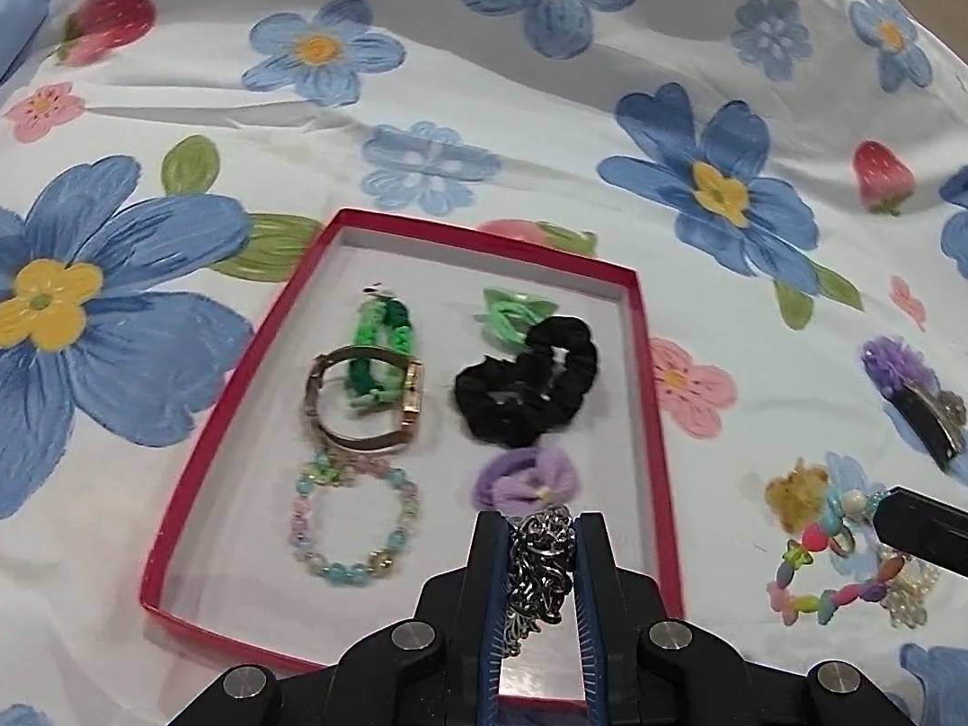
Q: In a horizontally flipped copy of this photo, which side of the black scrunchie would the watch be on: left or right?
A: right
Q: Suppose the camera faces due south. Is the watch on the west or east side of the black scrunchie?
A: east
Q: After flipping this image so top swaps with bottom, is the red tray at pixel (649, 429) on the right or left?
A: right
